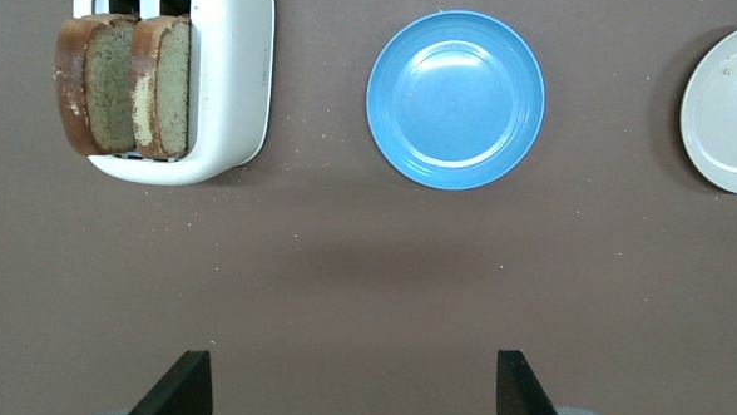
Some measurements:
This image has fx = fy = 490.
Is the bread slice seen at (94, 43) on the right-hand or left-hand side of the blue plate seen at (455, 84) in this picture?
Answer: Left.
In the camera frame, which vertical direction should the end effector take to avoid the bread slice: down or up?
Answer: Down.
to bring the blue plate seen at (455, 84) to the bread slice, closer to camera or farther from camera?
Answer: Closer.
